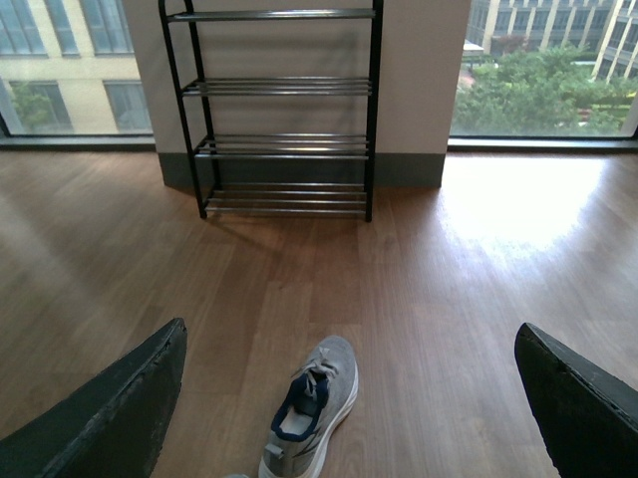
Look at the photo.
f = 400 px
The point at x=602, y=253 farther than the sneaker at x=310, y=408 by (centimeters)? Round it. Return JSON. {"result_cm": 50}
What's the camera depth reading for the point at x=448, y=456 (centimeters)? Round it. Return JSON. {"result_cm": 58}
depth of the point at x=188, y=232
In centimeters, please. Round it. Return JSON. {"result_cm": 109}
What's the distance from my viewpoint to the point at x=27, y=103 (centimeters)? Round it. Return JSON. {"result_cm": 161}
